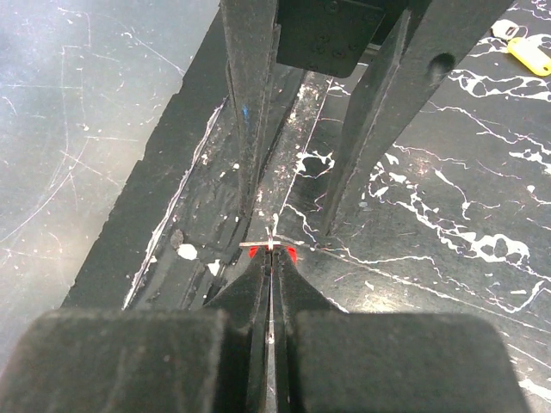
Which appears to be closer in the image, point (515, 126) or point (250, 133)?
point (250, 133)

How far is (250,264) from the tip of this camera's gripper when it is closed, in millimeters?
30

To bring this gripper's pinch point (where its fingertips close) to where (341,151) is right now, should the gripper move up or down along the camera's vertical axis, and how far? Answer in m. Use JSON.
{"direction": "up", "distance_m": 0.046}

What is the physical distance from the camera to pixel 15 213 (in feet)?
1.069

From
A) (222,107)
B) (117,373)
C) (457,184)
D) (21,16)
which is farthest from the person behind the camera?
(21,16)

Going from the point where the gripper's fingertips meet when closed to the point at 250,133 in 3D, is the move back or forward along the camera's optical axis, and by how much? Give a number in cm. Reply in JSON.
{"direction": "back", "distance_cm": 2.5}

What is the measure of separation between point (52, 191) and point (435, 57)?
0.353 meters

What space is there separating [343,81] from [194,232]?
209 millimetres

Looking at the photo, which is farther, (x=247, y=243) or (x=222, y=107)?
(x=222, y=107)

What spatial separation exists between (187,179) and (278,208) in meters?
0.092

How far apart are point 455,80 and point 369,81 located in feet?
0.832

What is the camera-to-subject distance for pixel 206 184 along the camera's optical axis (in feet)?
1.046

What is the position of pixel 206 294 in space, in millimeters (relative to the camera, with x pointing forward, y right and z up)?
(288, -60, -72)

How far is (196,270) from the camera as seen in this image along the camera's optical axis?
29.5 cm

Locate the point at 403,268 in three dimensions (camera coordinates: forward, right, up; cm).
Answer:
(27.5, 10.4, -4.8)

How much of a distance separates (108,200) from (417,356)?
0.338 m

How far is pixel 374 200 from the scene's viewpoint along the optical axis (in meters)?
0.296

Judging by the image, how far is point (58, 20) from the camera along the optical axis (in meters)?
0.406

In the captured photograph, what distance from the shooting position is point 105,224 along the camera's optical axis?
1.025 ft

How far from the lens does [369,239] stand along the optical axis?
0.286 m

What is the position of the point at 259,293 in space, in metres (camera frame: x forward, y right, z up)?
(0.091, -0.004, -0.023)

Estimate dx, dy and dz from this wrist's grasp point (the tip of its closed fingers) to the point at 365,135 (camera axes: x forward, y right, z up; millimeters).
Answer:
(-26, 34, 47)

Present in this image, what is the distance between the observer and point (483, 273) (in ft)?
0.881

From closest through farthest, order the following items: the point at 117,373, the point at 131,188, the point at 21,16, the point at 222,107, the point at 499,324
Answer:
the point at 117,373, the point at 499,324, the point at 131,188, the point at 222,107, the point at 21,16

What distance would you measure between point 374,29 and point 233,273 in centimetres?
21.9

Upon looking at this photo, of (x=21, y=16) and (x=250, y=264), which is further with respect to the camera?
(x=21, y=16)

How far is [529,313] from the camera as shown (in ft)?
0.840
